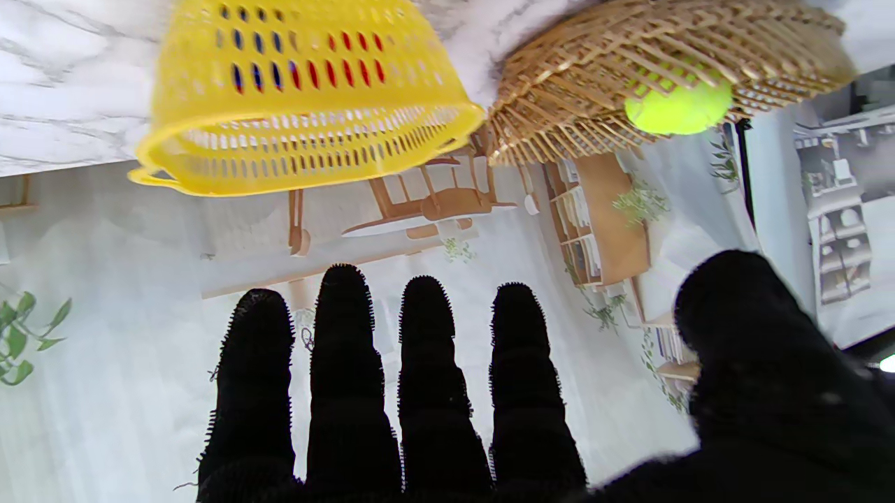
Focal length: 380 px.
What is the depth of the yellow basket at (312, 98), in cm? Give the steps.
Actual size ≈ 12.9 cm
Opposite edges: (153, 98), (468, 98)
Size in pixels = 468 − 153 = 315 px
Depth = focal length × actual size ÷ size in pixels = 380 × 12.9 ÷ 315 = 15.6 cm
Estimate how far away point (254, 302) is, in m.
0.105
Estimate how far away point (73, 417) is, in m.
0.492
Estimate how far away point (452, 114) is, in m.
0.219
